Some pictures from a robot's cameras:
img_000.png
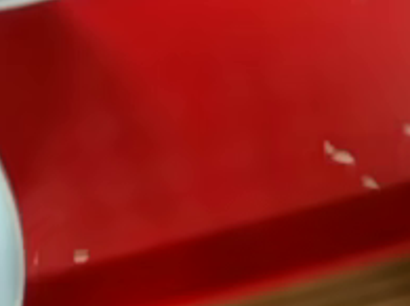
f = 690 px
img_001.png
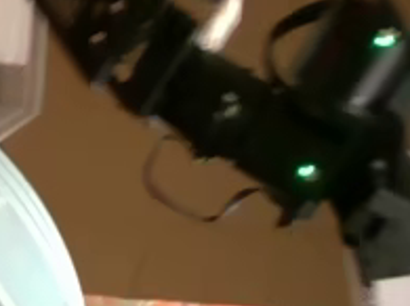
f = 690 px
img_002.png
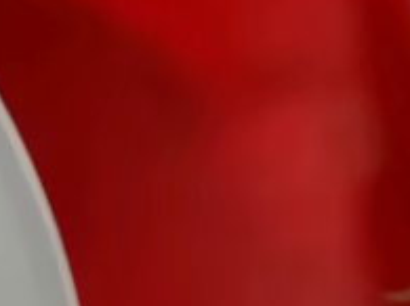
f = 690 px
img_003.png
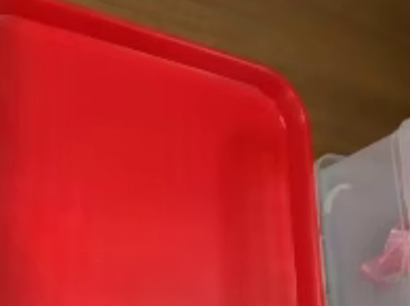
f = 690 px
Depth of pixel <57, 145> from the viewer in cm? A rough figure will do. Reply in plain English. I'd say 45 cm.
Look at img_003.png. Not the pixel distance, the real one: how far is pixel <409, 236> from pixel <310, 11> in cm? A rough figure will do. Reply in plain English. Around 26 cm.
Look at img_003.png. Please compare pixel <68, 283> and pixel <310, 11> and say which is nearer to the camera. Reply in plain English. That would be pixel <68, 283>.
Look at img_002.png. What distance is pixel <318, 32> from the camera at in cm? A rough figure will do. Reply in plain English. Maybe 20 cm.
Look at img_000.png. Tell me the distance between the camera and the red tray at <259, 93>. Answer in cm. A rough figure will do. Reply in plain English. Its depth is about 19 cm.
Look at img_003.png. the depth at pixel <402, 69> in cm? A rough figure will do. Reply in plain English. The depth is 71 cm.
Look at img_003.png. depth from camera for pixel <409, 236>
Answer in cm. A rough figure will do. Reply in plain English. Around 48 cm.
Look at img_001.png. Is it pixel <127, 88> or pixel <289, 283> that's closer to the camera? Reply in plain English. The closer one is pixel <127, 88>.
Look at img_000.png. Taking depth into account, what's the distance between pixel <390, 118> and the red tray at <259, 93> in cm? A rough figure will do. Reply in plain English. The distance is about 4 cm.
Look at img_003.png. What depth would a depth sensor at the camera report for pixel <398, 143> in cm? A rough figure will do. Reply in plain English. It's 50 cm away.
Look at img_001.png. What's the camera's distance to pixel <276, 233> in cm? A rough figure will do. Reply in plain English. Somewhere near 105 cm.
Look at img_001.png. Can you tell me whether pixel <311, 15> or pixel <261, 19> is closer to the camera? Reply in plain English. Going with pixel <311, 15>.
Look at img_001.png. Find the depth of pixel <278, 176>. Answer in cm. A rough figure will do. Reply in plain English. Somewhere near 41 cm.
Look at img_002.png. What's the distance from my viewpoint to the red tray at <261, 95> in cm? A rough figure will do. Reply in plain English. Somewhere near 19 cm.
